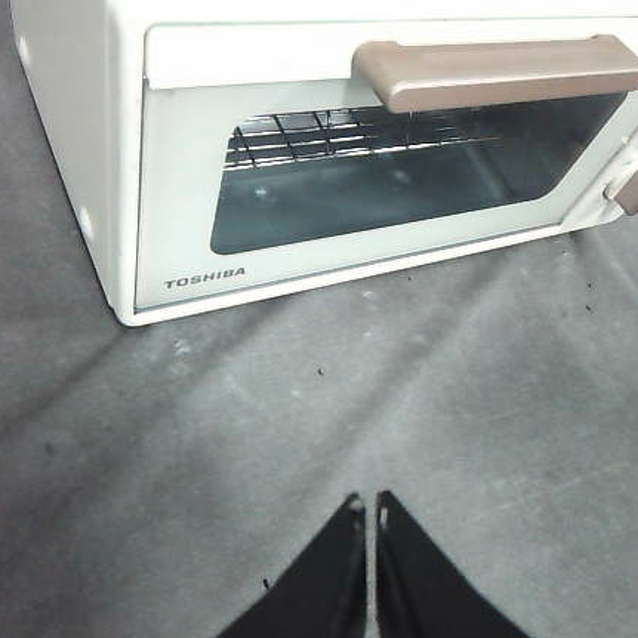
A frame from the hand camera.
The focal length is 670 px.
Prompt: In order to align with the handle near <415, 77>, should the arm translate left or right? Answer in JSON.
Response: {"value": "right"}

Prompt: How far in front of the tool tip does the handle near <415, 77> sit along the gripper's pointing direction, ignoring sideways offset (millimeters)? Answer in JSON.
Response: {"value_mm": 145}

